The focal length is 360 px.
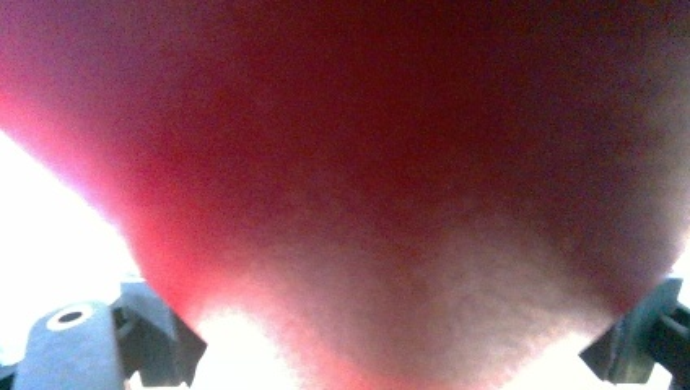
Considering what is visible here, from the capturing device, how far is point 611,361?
7.7 centimetres

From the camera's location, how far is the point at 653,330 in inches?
2.89
